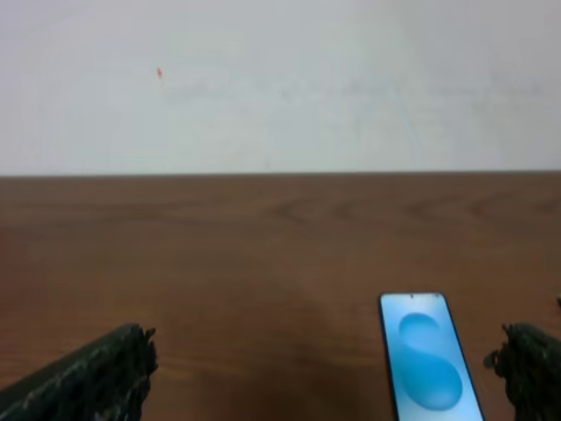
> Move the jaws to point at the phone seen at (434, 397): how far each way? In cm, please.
right by 9.9 centimetres, down by 22.3 centimetres
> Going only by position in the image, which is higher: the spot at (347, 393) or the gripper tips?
the gripper tips
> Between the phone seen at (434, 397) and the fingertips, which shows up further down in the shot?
the phone seen at (434, 397)
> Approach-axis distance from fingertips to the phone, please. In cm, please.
about 15.7 centimetres
